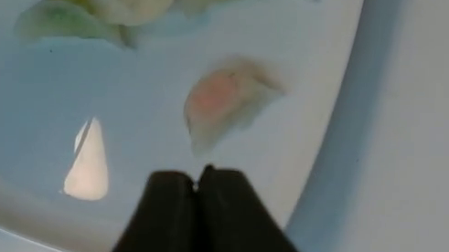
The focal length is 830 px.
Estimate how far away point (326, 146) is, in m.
0.372
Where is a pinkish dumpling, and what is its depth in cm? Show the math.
Pixel: (219, 99)
Edges: (188, 126), (264, 71)
Apparent span = sqrt((264 - 188)^2 + (126 - 71)^2) = 94 px
Real span ≈ 4.4 cm
Depth = focal length * real span / apparent span = 830 * 4.4 / 94 = 38.9 cm
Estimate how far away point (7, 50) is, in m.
0.444
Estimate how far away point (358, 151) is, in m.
0.367
